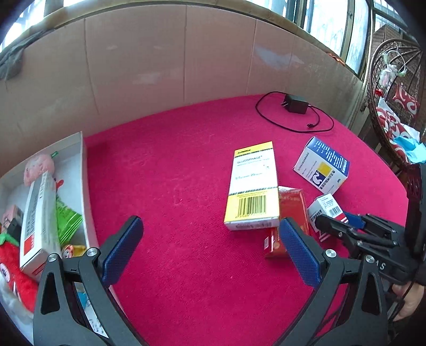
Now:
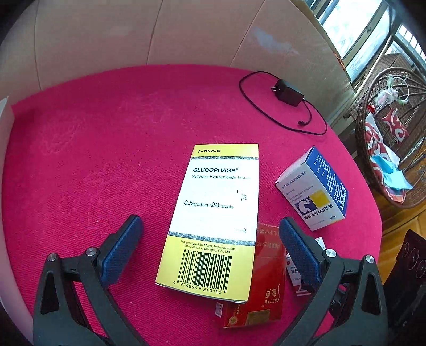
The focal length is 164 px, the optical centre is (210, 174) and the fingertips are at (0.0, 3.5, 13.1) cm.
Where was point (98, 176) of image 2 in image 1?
[175, 176]
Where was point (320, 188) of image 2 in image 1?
[321, 161]
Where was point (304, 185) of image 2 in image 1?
[311, 162]
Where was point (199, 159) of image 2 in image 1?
[239, 157]
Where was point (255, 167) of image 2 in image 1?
[271, 152]
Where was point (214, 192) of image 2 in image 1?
[251, 169]
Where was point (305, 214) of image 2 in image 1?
[319, 185]
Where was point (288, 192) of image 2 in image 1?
[302, 171]
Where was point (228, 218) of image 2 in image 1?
[260, 179]
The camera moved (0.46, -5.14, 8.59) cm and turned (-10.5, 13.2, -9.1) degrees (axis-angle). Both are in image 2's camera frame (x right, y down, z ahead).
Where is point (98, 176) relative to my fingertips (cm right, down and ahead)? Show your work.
In image 1: (175, 176)
Lens distortion: large, but it has little effect on this depth
Without the rotation = (175, 176) rotated by (10.5, -13.2, 9.1) degrees = (134, 135)
Parallax in y = 135 - 176 = -41 px
Pixels from centre = 135 - 174 = -39 px
Depth = (focal length * move down - pixels from centre * move ahead) / parallax = (164 * (-5.14) - (-39) * 8.59) / (-41) = (-842.96 - (-335.01)) / (-41) = -507.95 / (-41) = 12.4 cm
Right of the camera: about -10.2 cm
Down from the camera: about 0.1 cm
From the fingertips = (right, down, depth) - fingertips = (-10.2, 0.1, 12.4) - (0.0, 3.5, 13.1) = (-10.2, -3.4, -0.7) cm
Between the fingers? no
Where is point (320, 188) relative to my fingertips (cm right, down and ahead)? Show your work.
In image 1: (321, 161)
Lens distortion: too large to triangulate
Depth: about 14.1 cm
Right of the camera: about 11.2 cm
Down from the camera: about 1.4 cm
From the fingertips = (right, down, depth) - fingertips = (11.2, 1.4, 14.1) - (0.0, 3.5, 13.1) = (11.2, -2.1, 1.0) cm
Between the fingers? no
